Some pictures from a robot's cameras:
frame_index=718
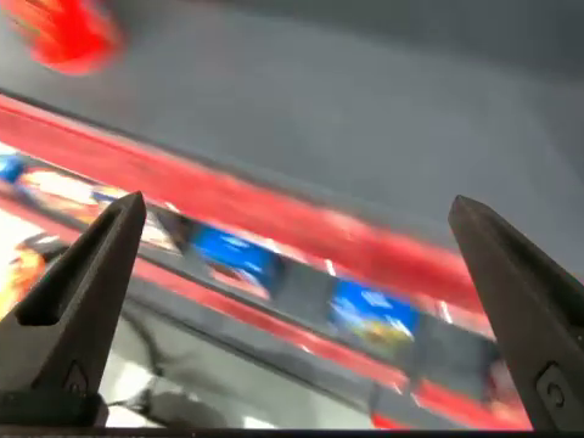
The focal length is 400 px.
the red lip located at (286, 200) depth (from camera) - 236 mm
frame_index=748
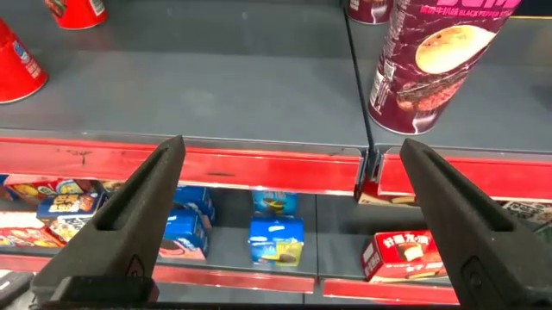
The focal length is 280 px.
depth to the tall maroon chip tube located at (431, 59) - 201 mm
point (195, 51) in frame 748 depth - 339 mm
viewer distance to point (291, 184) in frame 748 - 257 mm
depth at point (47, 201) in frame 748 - 504 mm
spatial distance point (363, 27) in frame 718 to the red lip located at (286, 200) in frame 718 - 158 mm
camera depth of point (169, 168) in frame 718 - 253 mm
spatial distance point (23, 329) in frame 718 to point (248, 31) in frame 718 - 286 mm
